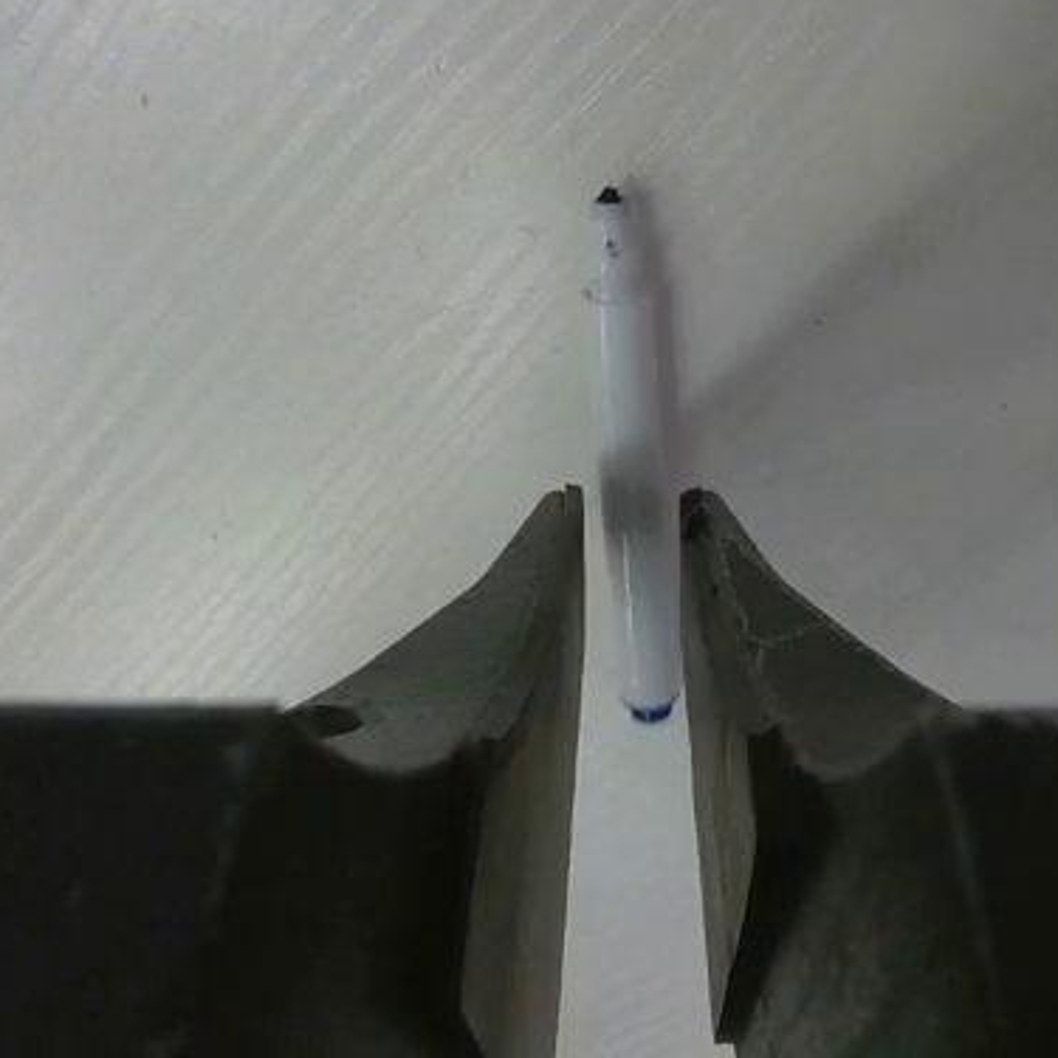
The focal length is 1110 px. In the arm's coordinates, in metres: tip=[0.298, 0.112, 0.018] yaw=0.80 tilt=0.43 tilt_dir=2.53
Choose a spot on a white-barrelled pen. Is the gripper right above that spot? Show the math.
White-barrelled pen: pixel (630, 481)
Where the gripper would land: (637, 478)
Gap right in the picture ~ -0.001 m
Gap up in the picture ~ -0.001 m
Picture right, in the arm's axes = (cos(yaw), sin(yaw)) = (cos(0.80), sin(0.80)) = (0.697, 0.717)
Picture up, in the arm's axes = (-sin(yaw), cos(yaw)) = (-0.717, 0.697)
Move = gap right * picture right + gap up * picture up = -0.001 * (0.697, 0.717) + (-0.001) * (-0.717, 0.697) = (0.000, -0.001) m
New position = tip + move = (0.298, 0.112) + (0.000, -0.001) = (0.298, 0.111) m
Distance to move = sqrt(0.000**2 + (-0.001)**2) = 0.001 m
Lined up (within 0.02 m)? 0.001 < 0.02, so yes
